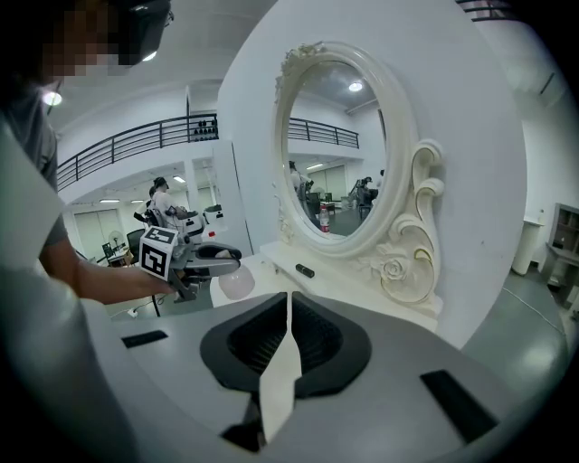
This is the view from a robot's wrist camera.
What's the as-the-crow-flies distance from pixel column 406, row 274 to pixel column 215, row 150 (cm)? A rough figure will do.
In the real scene, pixel column 406, row 274 and pixel column 215, row 150 are separated by 328 cm, point to point.

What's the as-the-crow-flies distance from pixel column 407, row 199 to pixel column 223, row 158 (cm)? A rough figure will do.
In the real scene, pixel column 407, row 199 and pixel column 223, row 158 are separated by 306 cm, point to point.

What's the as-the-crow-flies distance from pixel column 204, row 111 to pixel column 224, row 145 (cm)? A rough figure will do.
In the real scene, pixel column 204, row 111 and pixel column 224, row 145 are separated by 426 cm, point to point.

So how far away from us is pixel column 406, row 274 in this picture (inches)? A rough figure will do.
The distance between the lens and pixel column 406, row 274 is 13 in.

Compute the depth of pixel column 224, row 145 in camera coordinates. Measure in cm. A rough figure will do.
Looking through the camera, pixel column 224, row 145 is about 244 cm away.

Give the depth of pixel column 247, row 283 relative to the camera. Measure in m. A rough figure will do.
Pixel column 247, row 283 is at a depth of 0.27 m.

